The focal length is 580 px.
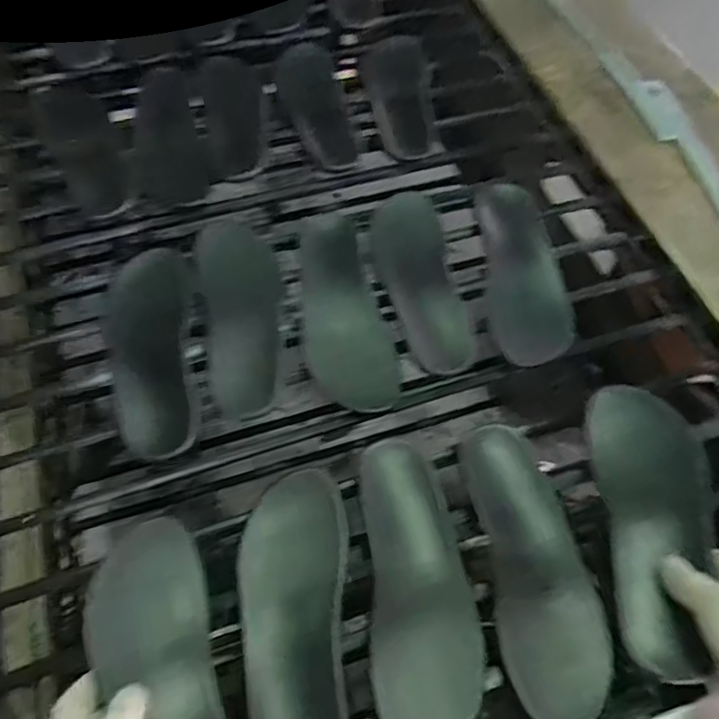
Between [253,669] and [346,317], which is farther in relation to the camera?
[346,317]

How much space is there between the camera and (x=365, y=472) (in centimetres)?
53.6

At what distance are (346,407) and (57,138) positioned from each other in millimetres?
544

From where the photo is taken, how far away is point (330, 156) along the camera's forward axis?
783 mm

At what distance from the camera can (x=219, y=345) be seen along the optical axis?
0.60m

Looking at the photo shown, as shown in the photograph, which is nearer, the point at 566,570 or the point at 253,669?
the point at 253,669

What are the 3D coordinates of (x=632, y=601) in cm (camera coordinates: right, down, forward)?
(22.7, 20.1, 48.2)

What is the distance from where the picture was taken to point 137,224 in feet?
2.37

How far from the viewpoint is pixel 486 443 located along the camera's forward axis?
54.6 cm

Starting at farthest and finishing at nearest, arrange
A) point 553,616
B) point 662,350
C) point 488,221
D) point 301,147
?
1. point 662,350
2. point 301,147
3. point 488,221
4. point 553,616

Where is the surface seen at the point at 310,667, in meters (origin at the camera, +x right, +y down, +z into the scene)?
(-0.039, 0.243, 0.457)

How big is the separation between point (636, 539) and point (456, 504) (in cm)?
15.5

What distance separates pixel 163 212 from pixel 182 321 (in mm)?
194

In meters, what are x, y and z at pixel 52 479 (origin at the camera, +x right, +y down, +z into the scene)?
(-0.425, 0.166, 0.802)

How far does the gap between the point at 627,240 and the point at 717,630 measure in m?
0.48

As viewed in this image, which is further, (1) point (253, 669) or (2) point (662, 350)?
(2) point (662, 350)

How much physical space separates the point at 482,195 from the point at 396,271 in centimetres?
15.5

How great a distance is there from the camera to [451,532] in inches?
20.75

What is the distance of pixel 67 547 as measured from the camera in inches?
30.44

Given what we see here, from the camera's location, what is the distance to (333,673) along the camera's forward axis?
1.517 feet

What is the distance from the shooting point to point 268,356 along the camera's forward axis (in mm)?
597

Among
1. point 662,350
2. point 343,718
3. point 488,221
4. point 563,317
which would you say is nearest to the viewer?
point 343,718

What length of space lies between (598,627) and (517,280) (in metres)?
0.36
